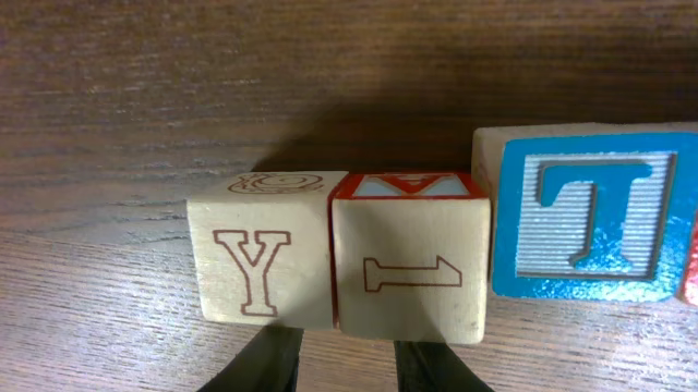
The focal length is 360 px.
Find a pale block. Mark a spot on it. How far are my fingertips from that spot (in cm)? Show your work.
Where the fingertips would meet: at (345, 324), depth ≈ 9.5 cm
Pale block: at (257, 217), depth ≈ 7.2 cm
Ahead = object depth - fingertip depth = 7.2 - 9.5 = -2.3 cm
Right of the fingertips ≈ -1.8 cm
Down from the fingertips ≈ -3.0 cm
Distance = √(ahead² + right² + down²) = √((-2.3)² + (-1.8)² + (-3.0)²) = 4.2 cm
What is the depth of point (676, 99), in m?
0.081
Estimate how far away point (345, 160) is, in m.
0.097
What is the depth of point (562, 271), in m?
0.063
